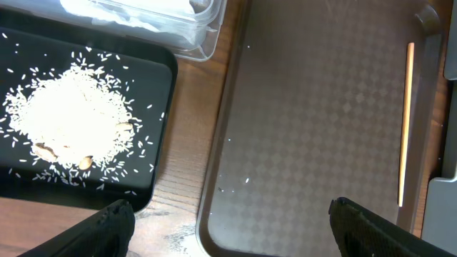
the dark brown serving tray at pixel [305, 150] left/right of gripper:
right
EE-frame delta to the black tray at pixel [48, 38] (m; positive means left and up and forward):
[0.215, 0.048, 0.219]
axial distance tip to the dark brown serving tray at pixel [305, 150] (m):
0.201
